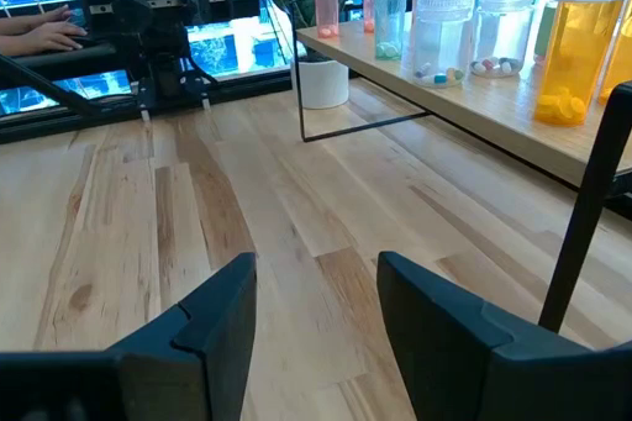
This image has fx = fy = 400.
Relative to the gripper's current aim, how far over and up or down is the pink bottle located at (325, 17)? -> 3.1 cm right, 8.8 cm up
